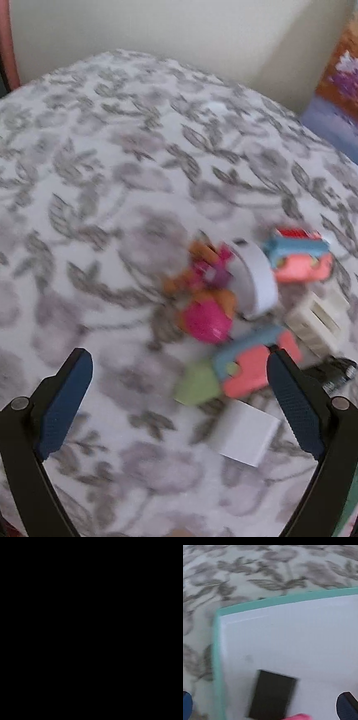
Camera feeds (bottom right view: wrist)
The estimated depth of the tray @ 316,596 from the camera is 231 mm.
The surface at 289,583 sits 275 mm from the camera.
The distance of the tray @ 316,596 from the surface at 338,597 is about 36 mm.
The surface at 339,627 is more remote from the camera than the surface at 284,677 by 64 mm.
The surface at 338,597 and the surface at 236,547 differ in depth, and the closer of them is the surface at 338,597.
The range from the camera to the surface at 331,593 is 231 mm.
